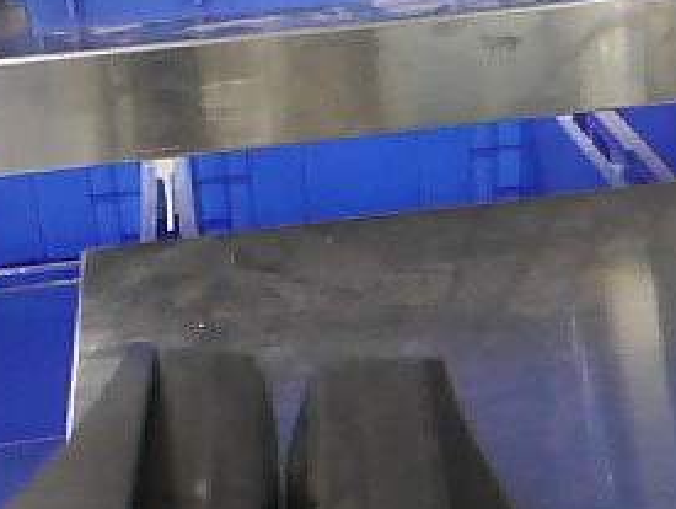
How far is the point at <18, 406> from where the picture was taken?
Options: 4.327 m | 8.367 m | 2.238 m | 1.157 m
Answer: 1.157 m
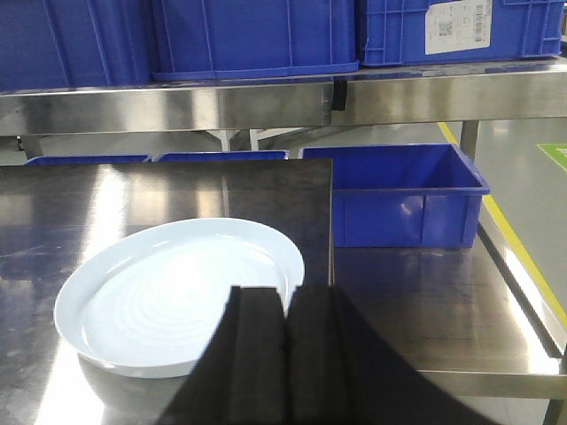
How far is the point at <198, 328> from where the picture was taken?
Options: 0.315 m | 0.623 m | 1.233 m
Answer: 0.315 m
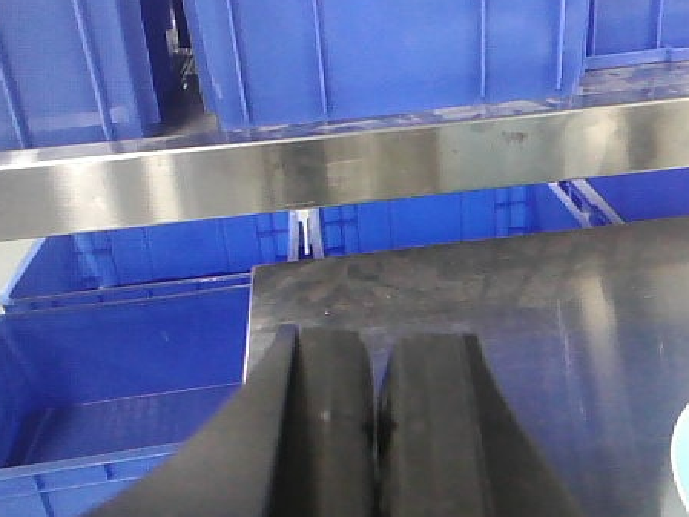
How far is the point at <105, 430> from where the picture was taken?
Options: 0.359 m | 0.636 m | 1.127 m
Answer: 1.127 m
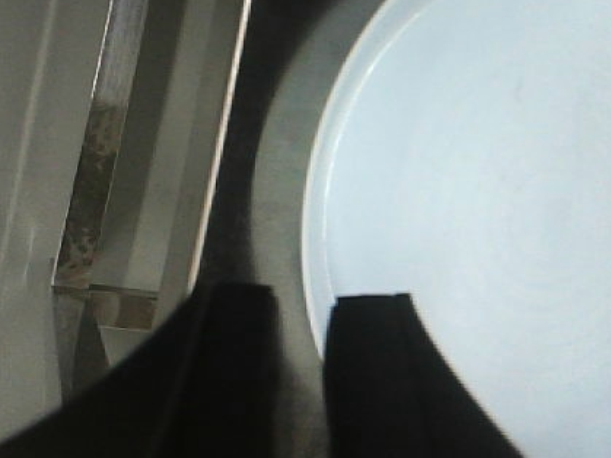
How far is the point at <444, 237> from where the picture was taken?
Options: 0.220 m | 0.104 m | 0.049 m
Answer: 0.220 m
